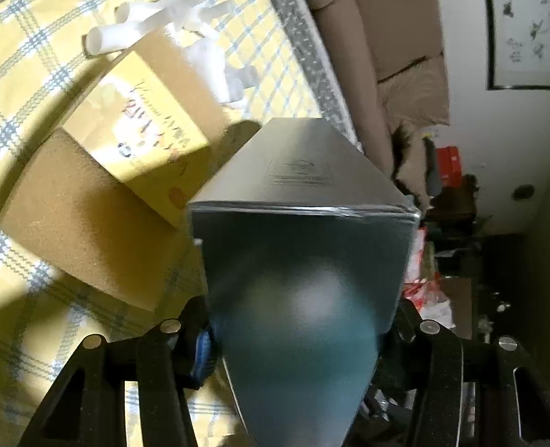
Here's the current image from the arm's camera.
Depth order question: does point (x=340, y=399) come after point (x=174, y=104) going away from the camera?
Nope.
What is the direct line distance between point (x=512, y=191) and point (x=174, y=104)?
~139.8 inches
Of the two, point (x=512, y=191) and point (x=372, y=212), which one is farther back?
It's point (x=512, y=191).
